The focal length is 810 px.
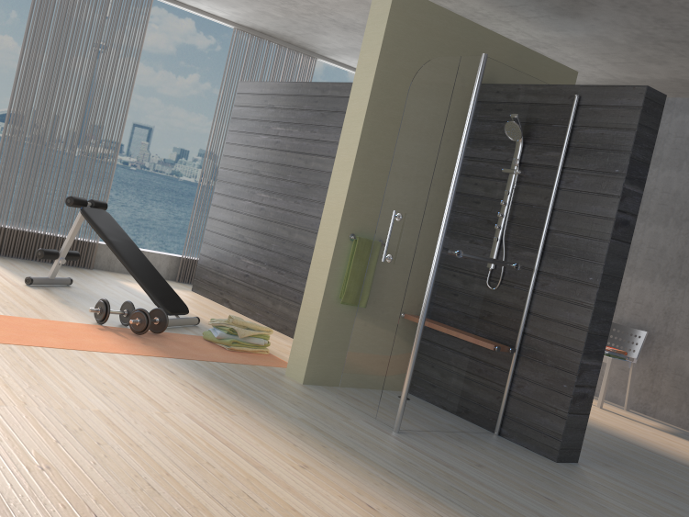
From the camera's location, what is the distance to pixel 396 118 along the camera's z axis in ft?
16.8

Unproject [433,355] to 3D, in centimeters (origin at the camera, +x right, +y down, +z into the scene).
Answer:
(48, 53, 447)

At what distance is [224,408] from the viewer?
4.06 meters

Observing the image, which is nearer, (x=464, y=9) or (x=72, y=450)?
(x=72, y=450)

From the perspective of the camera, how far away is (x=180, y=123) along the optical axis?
3631 cm

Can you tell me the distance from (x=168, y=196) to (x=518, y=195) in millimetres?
33199

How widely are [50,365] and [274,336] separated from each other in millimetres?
2663

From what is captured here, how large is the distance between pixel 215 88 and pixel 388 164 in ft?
107

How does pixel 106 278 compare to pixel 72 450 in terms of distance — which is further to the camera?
pixel 106 278

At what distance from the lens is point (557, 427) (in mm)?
4645

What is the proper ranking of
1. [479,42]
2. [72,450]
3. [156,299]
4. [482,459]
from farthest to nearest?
[156,299] → [479,42] → [482,459] → [72,450]

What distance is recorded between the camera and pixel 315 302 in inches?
200

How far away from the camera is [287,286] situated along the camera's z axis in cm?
684

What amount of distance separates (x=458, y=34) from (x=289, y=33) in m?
3.31

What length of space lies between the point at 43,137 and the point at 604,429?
5397mm

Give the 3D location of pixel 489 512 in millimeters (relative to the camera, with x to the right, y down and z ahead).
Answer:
(602, 1058, 3458)

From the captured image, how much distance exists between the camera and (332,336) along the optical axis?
5.12m

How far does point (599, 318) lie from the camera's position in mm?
4626

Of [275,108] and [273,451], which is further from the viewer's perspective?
[275,108]

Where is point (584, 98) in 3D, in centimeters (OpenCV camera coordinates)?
(141, -94, 482)

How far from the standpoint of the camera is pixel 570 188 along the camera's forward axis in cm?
481

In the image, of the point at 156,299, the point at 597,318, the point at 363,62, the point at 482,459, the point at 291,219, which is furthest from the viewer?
the point at 291,219

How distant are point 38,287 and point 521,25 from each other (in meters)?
4.18
